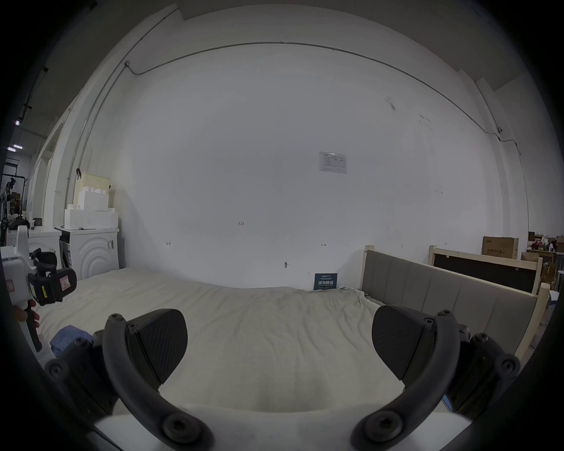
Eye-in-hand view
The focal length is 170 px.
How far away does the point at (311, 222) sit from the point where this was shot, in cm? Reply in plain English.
The estimated depth of the point at (311, 222) from the camera is 120.9 centimetres.
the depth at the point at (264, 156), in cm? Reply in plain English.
Looking through the camera, the point at (264, 156) is about 120.3 centimetres away.
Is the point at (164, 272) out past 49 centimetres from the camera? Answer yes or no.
yes
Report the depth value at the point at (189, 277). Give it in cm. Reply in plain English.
Looking through the camera, the point at (189, 277) is about 118.5 centimetres away.
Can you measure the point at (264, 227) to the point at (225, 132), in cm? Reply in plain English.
The point at (264, 227) and the point at (225, 132) sit about 85.6 centimetres from each other.
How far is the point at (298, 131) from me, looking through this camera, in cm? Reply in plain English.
The range from the camera to the point at (298, 131) is 120.7 centimetres.
